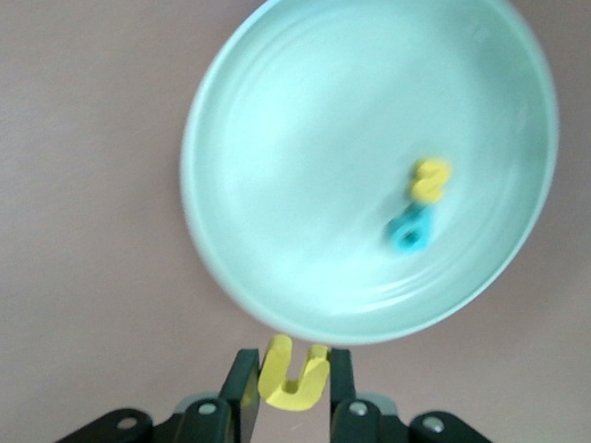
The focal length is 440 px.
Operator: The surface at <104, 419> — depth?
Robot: 11 cm
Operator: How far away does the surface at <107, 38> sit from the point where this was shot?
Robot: 20 cm
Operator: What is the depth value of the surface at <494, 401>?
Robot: 33 cm
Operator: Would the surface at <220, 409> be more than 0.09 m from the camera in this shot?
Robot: yes
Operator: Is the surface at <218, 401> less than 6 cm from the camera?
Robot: no
